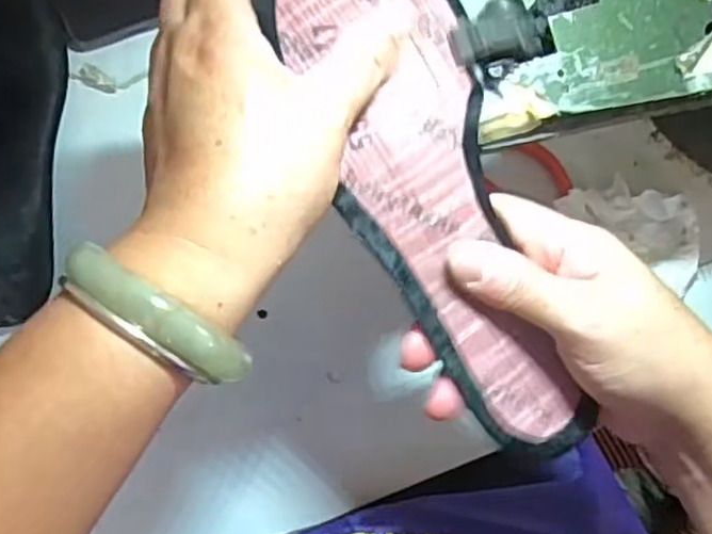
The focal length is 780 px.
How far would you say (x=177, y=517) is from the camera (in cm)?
47.7

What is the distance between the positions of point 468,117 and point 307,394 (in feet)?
0.793

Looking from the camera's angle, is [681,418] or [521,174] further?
[521,174]

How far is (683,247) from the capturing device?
1.642 ft

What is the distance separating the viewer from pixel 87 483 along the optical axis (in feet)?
0.779

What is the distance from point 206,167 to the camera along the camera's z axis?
0.844 ft

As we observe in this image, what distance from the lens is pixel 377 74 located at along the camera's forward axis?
29.0 cm

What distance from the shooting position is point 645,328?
283 mm

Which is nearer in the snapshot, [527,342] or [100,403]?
[100,403]

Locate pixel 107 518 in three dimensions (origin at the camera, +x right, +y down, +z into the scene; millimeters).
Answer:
(-145, 147, 467)

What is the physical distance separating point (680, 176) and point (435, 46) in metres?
0.287

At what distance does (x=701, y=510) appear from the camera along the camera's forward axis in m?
0.307

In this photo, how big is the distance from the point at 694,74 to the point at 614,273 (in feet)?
0.341

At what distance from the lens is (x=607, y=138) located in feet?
1.709

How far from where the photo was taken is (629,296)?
0.289m

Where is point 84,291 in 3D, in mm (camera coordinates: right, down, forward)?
(-83, 7, 245)

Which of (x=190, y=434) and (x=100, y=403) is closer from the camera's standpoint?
(x=100, y=403)

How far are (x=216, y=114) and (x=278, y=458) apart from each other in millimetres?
282

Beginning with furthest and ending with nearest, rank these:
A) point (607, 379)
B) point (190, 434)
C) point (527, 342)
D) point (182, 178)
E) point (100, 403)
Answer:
point (190, 434)
point (527, 342)
point (607, 379)
point (182, 178)
point (100, 403)

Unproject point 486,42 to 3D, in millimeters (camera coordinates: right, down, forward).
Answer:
(51, -88, 300)

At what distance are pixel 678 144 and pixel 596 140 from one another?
0.195ft

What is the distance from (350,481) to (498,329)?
8.47 inches

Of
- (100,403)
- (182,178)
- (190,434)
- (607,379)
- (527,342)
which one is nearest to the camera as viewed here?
(100,403)
